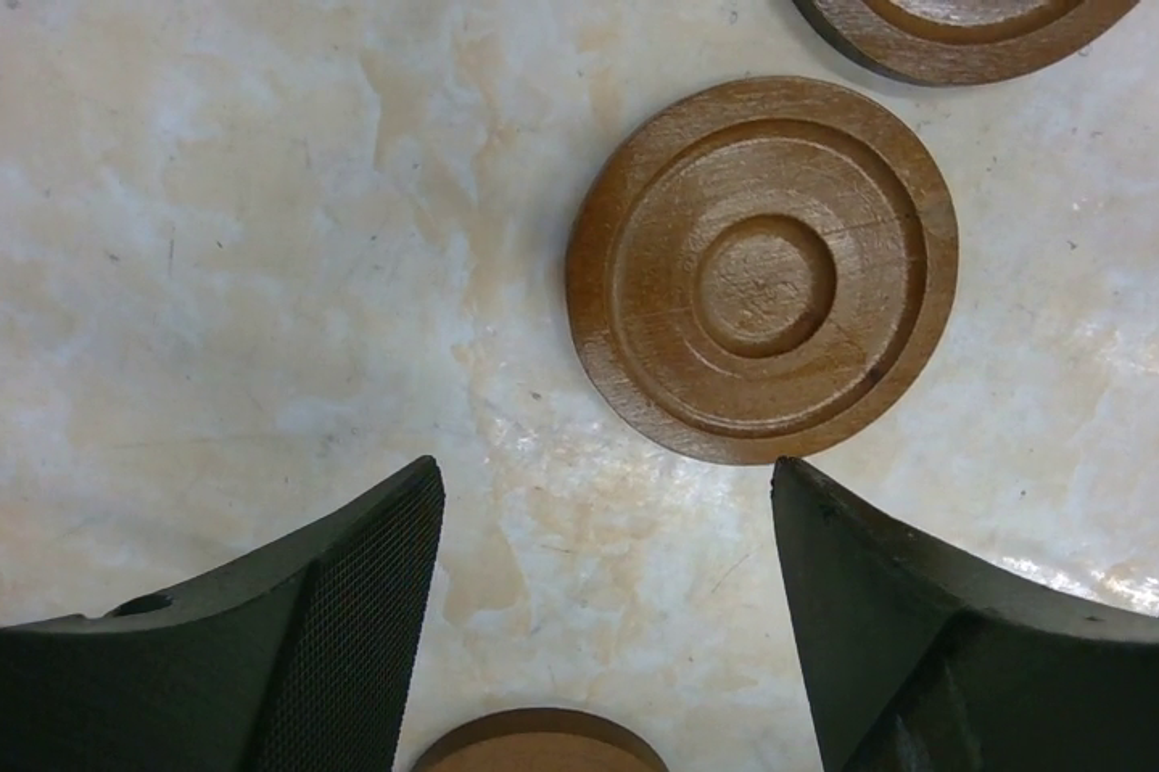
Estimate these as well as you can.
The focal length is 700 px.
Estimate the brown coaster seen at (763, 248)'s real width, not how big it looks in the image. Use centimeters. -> about 11.0 cm
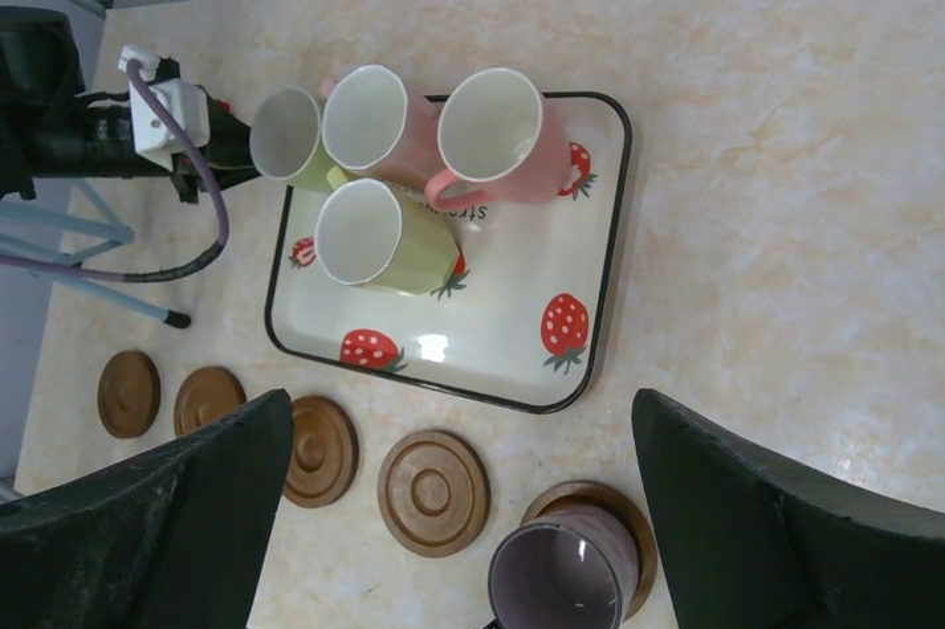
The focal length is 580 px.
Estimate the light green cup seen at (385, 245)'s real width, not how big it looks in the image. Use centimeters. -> about 7.0 cm
